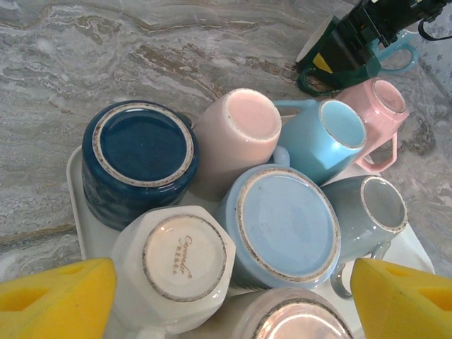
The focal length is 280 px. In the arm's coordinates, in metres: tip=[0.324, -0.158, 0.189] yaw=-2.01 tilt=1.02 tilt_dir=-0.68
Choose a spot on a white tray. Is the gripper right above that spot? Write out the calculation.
White tray: at (96, 238)
Going straight down, the gripper lands at: (191, 293)
Gap right in the picture: about -0.062 m
Gap up in the picture: about 0.052 m
Picture right, in the arm's axes = (cos(yaw), sin(yaw)) = (cos(-2.01), sin(-2.01)) = (-0.425, -0.905)
Picture up, in the arm's axes = (-sin(yaw), cos(yaw)) = (0.905, -0.425)
Move = gap right * picture right + gap up * picture up = -0.062 * (-0.425, -0.905) + 0.052 * (0.905, -0.425) = (0.073, 0.034) m
Target = tip + move = (0.324, -0.158) + (0.073, 0.034) = (0.397, -0.124) m
Length of the move = sqrt(0.073^2 + 0.034^2) = 0.081 m
Lined up (within 0.02 m)? 0.081 >= 0.02, so no
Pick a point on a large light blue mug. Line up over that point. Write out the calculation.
Large light blue mug: at (323, 138)
Going straight down, the gripper lands at: (191, 293)
Gap right in the picture: about 0.115 m
Gap up in the picture: about 0.136 m
Picture right, in the arm's axes = (cos(yaw), sin(yaw)) = (cos(-2.01), sin(-2.01)) = (-0.425, -0.905)
Picture up, in the arm's axes = (-sin(yaw), cos(yaw)) = (0.905, -0.425)
Move = gap right * picture right + gap up * picture up = 0.115 * (-0.425, -0.905) + 0.136 * (0.905, -0.425) = (0.074, -0.162) m
Target = tip + move = (0.324, -0.158) + (0.074, -0.162) = (0.398, -0.320) m
Length of the move = sqrt(0.074^2 + (-0.162)^2) = 0.178 m
Lined up before moving (within 0.02 m)? 0.178 >= 0.02, so no
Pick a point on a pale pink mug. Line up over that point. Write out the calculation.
Pale pink mug: at (376, 99)
Going straight down, the gripper lands at: (191, 293)
Gap right in the picture: about 0.181 m
Gap up in the picture: about 0.193 m
Picture right, in the arm's axes = (cos(yaw), sin(yaw)) = (cos(-2.01), sin(-2.01)) = (-0.425, -0.905)
Picture up, in the arm's axes = (-sin(yaw), cos(yaw)) = (0.905, -0.425)
Move = gap right * picture right + gap up * picture up = 0.181 * (-0.425, -0.905) + 0.193 * (0.905, -0.425) = (0.098, -0.246) m
Target = tip + move = (0.324, -0.158) + (0.098, -0.246) = (0.422, -0.404) m
Length of the move = sqrt(0.098^2 + (-0.246)^2) = 0.265 m
Lined up before moving (within 0.02 m)? 0.265 >= 0.02, so no
